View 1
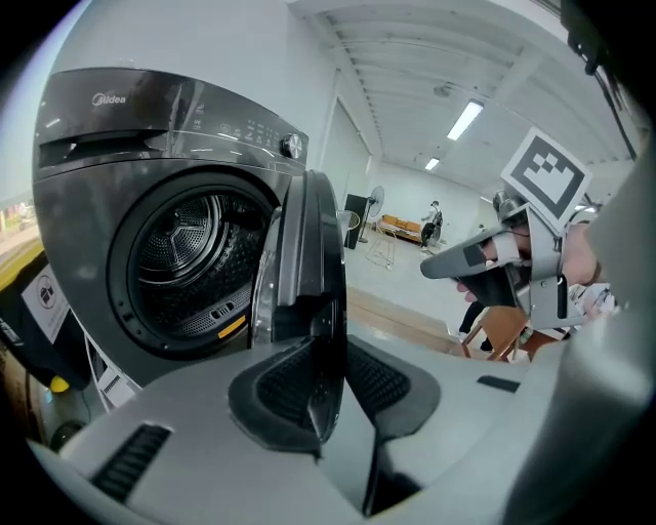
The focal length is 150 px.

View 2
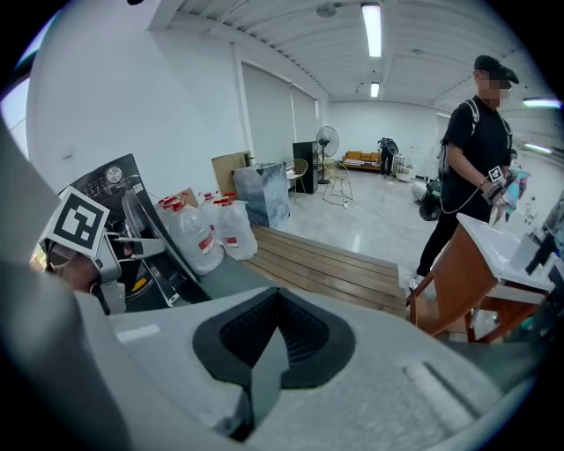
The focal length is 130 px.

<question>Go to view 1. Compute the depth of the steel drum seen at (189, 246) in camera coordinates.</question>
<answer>23.0 inches.</answer>
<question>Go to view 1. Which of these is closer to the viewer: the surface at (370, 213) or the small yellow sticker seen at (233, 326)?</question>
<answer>The small yellow sticker seen at (233, 326).</answer>
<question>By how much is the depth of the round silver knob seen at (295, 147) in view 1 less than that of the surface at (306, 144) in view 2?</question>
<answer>75.6 inches.</answer>
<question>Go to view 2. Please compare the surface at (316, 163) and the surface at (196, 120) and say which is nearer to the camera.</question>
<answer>The surface at (196, 120).</answer>
